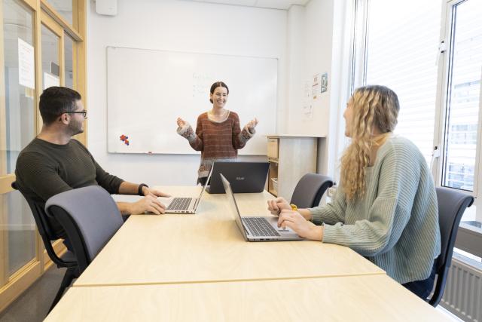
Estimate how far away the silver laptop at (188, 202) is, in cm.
156.7
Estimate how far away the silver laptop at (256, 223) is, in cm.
112.3
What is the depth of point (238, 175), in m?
1.80
